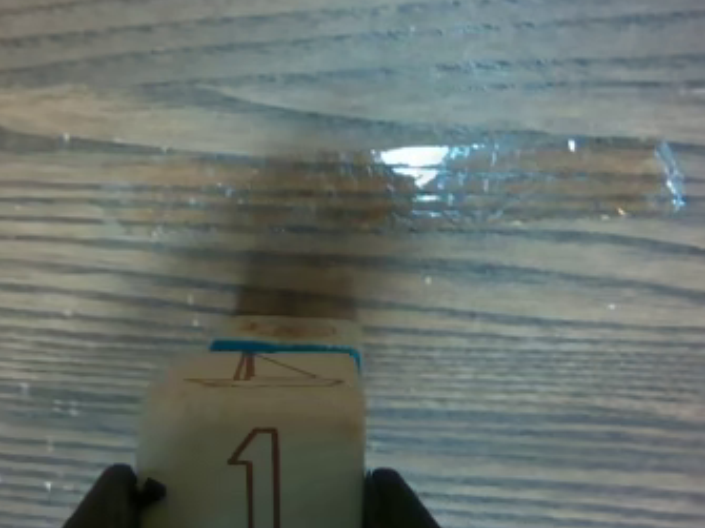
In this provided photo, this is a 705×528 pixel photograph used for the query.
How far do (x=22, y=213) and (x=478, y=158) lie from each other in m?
0.108

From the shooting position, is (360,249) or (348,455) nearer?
(348,455)

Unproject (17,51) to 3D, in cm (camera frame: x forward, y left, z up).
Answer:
(15.3, 7.9, 5.1)

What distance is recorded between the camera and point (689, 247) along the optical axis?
15.9 centimetres

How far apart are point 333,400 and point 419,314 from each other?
72mm

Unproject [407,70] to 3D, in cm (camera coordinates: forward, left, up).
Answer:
(15.5, -1.2, 4.3)

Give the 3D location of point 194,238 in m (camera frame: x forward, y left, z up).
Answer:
(0.157, 0.037, 0.006)

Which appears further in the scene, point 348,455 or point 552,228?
point 552,228

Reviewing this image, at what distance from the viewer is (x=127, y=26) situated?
0.503 feet

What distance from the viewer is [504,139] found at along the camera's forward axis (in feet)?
0.514

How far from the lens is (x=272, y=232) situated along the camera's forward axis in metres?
0.157

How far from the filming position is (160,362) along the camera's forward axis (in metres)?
0.159

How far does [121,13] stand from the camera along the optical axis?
153mm

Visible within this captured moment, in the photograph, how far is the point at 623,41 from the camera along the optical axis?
0.509ft

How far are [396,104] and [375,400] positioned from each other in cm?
6.8

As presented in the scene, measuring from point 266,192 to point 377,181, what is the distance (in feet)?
0.084

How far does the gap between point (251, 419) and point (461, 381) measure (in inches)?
3.28

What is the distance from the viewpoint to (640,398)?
0.162 m

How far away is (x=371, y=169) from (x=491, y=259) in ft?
0.111

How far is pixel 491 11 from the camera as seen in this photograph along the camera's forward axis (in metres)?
0.154
